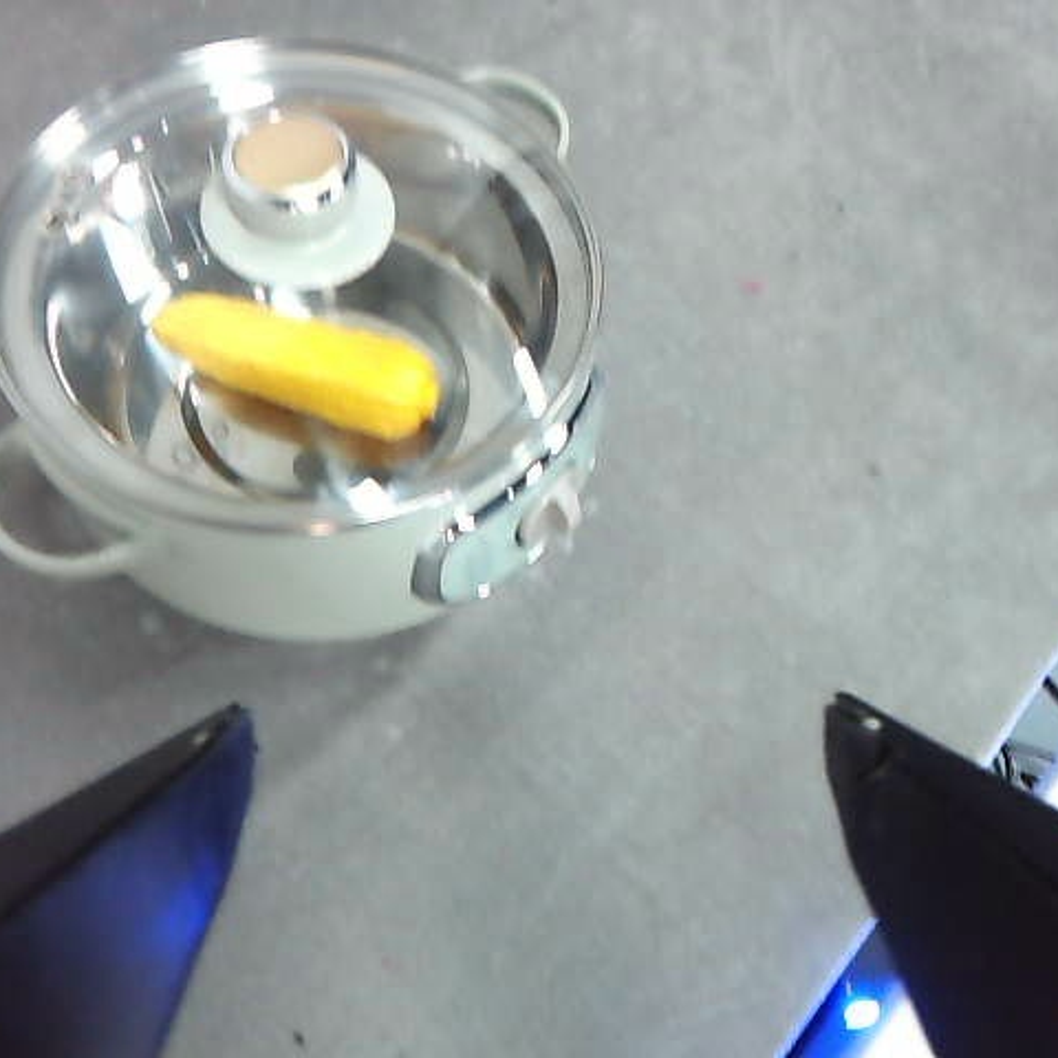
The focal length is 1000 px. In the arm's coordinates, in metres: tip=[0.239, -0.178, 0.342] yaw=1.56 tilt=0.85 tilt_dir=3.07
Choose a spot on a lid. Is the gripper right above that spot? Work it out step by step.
Lid: at (358, 188)
Spot straight below the gripper: (493, 961)
Offset right in the image ≈ -0.058 m
Offset up in the image ≈ 0.247 m
Image right, in the arm's axes = (cos(yaw), sin(yaw)) = (cos(1.56), sin(1.56)) = (0.011, 1.000)
Image up, in the arm's axes = (-sin(yaw), cos(yaw)) = (-1.000, 0.011)
Move = offset right * image right + offset up * image up = -0.058 * (0.011, 1.000) + 0.247 * (-1.000, 0.011) = (-0.248, -0.055) m
New position = tip + move = (0.239, -0.178) + (-0.248, -0.055) = (-0.009, -0.233) m
Length of the move = sqrt((-0.248)^2 + (-0.055)^2) = 0.254 m
Lined up (within 0.02 m)? 0.254 >= 0.02, so no
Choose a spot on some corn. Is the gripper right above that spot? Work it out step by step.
Corn: at (362, 380)
Spot straight below the gripper: (493, 961)
Offset right in the image ≈ -0.061 m
Offset up in the image ≈ 0.219 m
Image right, in the arm's axes = (cos(yaw), sin(yaw)) = (cos(1.56), sin(1.56)) = (0.011, 1.000)
Image up, in the arm's axes = (-sin(yaw), cos(yaw)) = (-1.000, 0.011)
Move = offset right * image right + offset up * image up = -0.061 * (0.011, 1.000) + 0.219 * (-1.000, 0.011) = (-0.220, -0.059) m
New position = tip + move = (0.239, -0.178) + (-0.220, -0.059) = (0.019, -0.237) m
Length of the move = sqrt((-0.220)^2 + (-0.059)^2) = 0.228 m
Lined up (within 0.02 m)? 0.228 >= 0.02, so no
